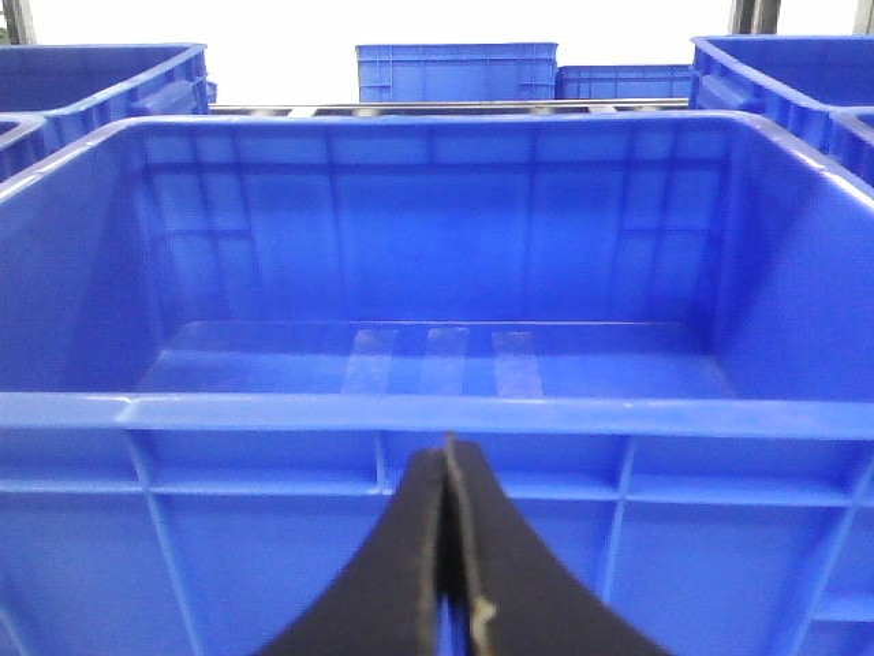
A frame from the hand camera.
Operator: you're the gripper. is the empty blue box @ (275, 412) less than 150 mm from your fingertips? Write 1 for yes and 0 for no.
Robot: 1
